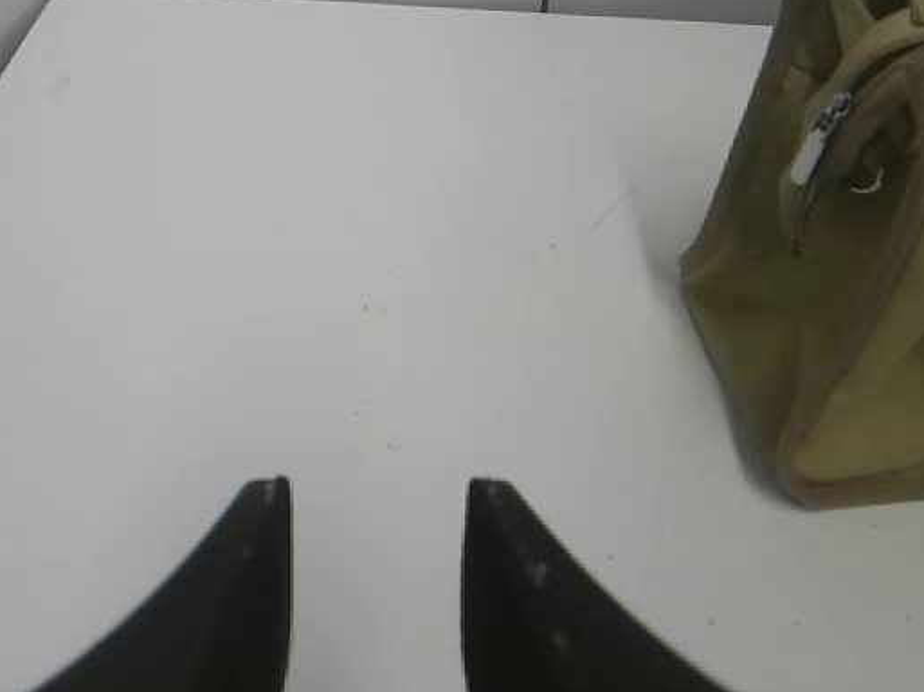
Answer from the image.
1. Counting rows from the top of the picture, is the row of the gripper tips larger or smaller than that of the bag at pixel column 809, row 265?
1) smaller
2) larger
2)
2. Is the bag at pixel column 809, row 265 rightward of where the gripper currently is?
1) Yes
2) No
1)
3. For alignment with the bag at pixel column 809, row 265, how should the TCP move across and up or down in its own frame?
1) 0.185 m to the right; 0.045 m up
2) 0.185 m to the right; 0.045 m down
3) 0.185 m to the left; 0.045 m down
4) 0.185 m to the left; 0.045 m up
2)
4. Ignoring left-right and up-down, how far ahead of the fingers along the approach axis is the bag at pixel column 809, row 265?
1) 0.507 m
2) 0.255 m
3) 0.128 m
2)
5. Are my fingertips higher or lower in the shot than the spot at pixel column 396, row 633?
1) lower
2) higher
2)
